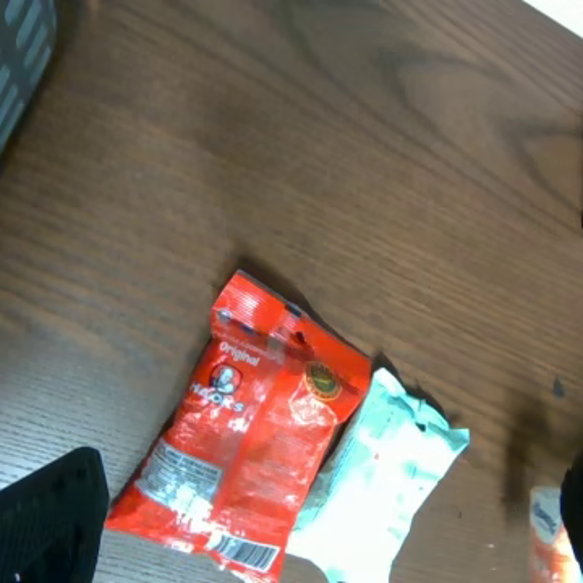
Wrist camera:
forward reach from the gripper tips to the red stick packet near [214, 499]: 0.144 m.
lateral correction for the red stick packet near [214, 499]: Left.
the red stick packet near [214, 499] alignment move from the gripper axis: 0.065 m left; 0.164 m down.
